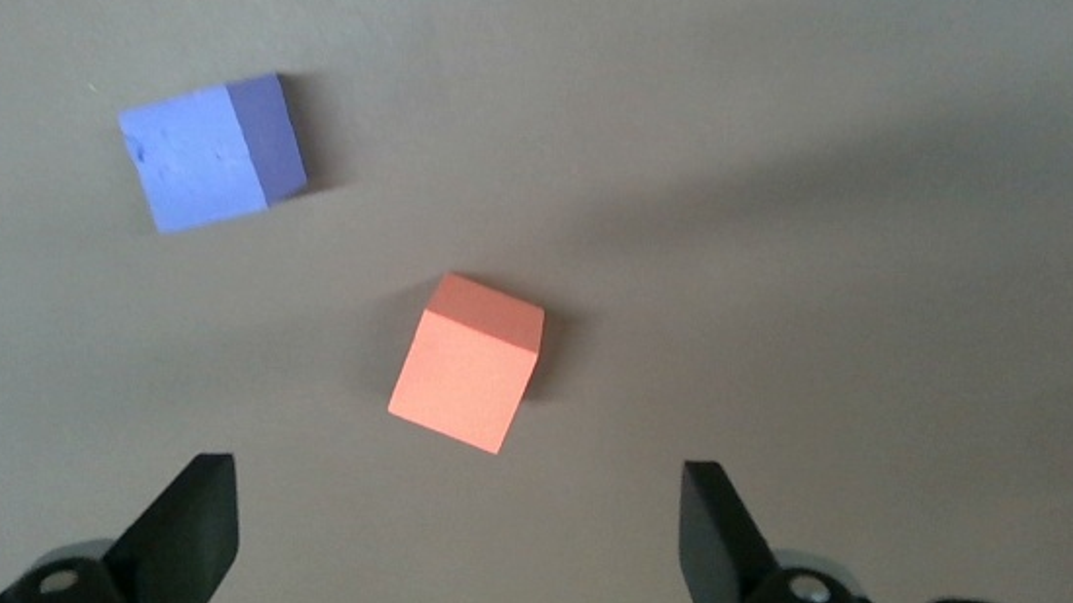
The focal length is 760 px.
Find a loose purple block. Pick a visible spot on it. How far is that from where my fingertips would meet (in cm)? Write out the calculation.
Where the fingertips would meet: at (460, 499), depth ≈ 16.4 cm
Loose purple block: at (215, 153), depth ≈ 35.7 cm
Ahead = object depth − fingertip depth = 35.7 − 16.4 = 19.3 cm
Right of the fingertips ≈ -12.8 cm
Down from the fingertips ≈ -9.1 cm
Distance = √(ahead² + right² + down²) = √(19.3² + (-12.8)² + (-9.1)²) = 24.9 cm
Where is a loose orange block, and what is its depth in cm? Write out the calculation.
Position in the image: (467, 367)
Edges: (441, 434), (498, 291)
Size in the image = √((498 − 441)² + (434 − 291)²) = 154 px
Actual size ≈ 8.0 cm
Distance = focal length × actual size ÷ size in the image = 760 × 8.0 ÷ 154 = 39.5 cm
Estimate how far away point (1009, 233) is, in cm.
39.1
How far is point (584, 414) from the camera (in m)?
0.438
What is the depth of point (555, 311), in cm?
42.4
